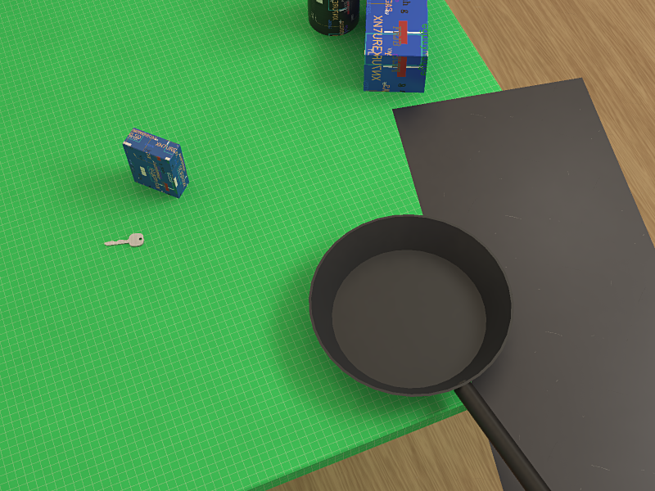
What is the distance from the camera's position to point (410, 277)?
47.76 inches

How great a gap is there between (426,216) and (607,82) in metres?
1.10

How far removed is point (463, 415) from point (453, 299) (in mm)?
617

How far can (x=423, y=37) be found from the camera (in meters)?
1.32

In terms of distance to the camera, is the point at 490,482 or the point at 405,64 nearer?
the point at 405,64

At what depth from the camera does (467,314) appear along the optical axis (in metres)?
1.19

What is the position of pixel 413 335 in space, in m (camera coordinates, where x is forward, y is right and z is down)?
(1.173, 0.103, 0.107)

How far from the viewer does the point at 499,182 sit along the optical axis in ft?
4.23

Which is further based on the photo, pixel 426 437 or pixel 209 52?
pixel 426 437

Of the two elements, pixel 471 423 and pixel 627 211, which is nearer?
pixel 627 211

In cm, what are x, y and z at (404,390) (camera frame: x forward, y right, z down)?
(111.4, 8.7, 16.5)

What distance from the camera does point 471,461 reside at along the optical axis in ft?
5.63

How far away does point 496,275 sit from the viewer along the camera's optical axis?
3.861ft

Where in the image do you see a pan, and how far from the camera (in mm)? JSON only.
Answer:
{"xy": [418, 316], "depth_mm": 1186}

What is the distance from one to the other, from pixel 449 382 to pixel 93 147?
1.888 ft

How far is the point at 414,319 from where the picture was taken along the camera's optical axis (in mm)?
1184

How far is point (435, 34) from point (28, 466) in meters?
0.81

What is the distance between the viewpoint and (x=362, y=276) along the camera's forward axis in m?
1.22
